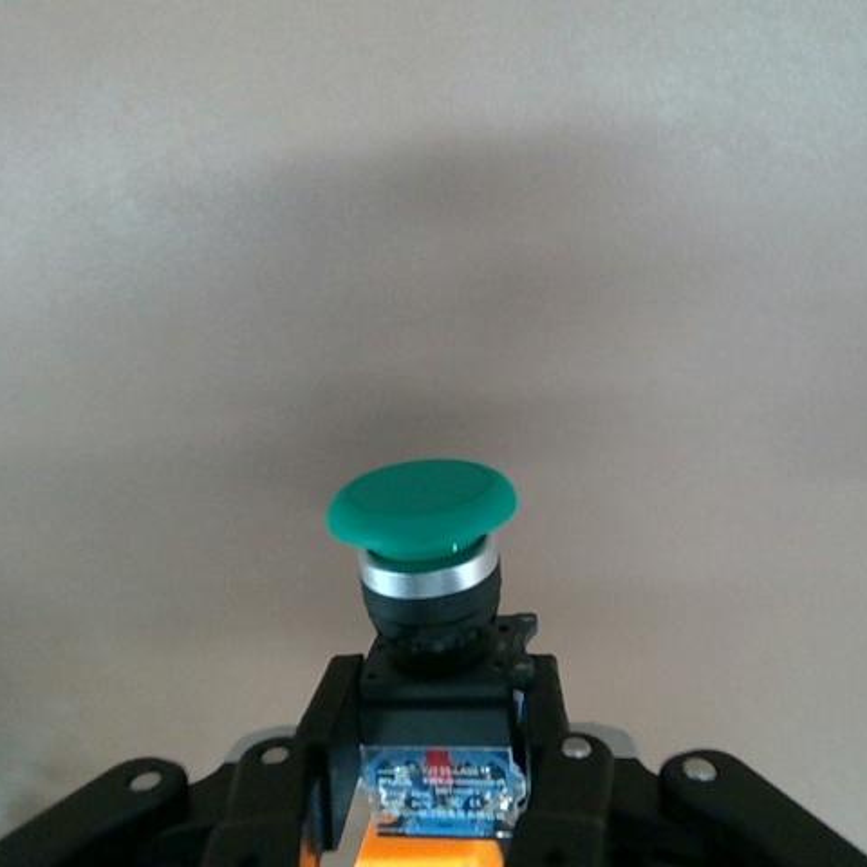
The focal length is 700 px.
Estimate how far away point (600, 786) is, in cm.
10.5
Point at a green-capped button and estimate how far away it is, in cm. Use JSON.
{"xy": [418, 510], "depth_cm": 13.7}
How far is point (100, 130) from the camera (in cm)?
31.1
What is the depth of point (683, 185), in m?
0.282
